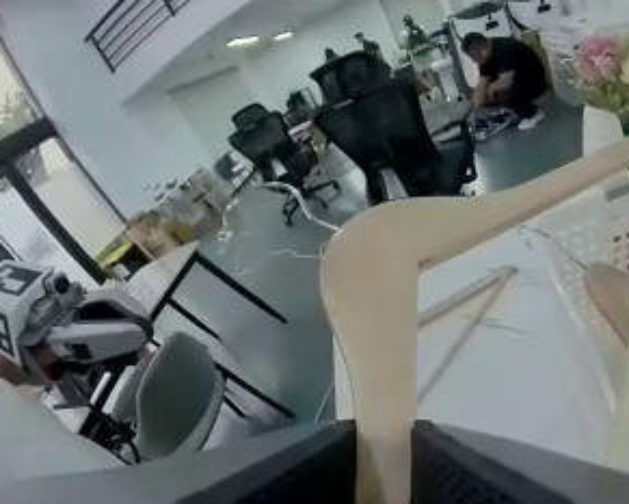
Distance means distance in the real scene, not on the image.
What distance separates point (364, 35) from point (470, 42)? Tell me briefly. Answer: distance from point (364, 35) to point (470, 42) is roughly 3.35 m
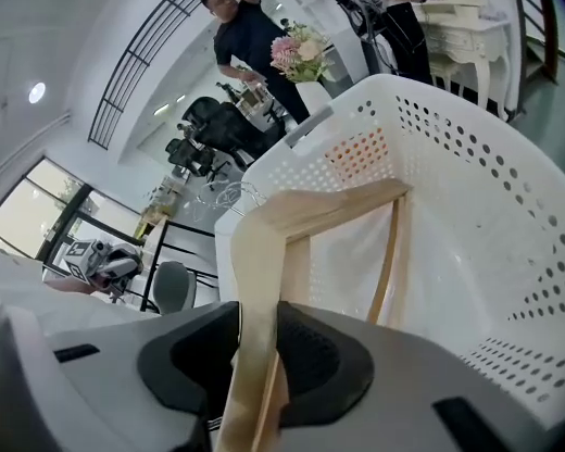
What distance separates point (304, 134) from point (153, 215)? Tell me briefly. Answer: distance from point (304, 134) to point (153, 215) is roughly 5.03 m
